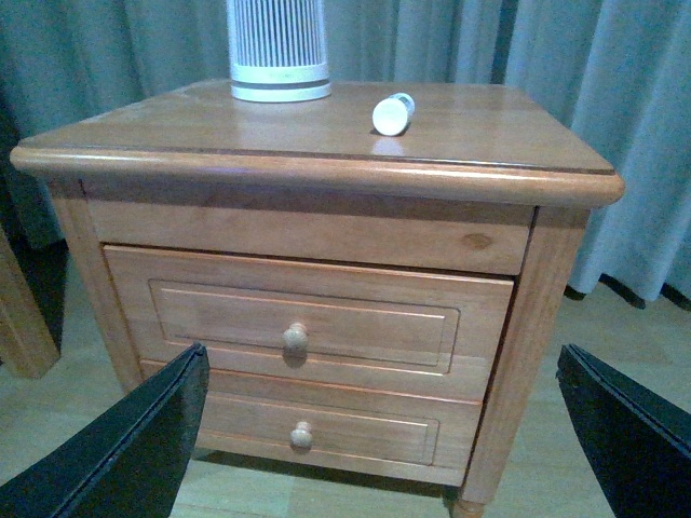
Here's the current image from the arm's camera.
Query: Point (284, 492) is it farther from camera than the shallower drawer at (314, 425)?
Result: yes
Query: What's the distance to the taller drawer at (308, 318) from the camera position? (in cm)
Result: Its depth is about 41.3 cm.
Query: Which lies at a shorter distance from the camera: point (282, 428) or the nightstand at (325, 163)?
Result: The nightstand at (325, 163), it seems.
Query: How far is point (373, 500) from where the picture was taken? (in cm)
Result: That's 61.6 cm.
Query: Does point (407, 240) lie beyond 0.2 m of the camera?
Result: yes
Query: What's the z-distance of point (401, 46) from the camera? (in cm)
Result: Maybe 82.1 cm.
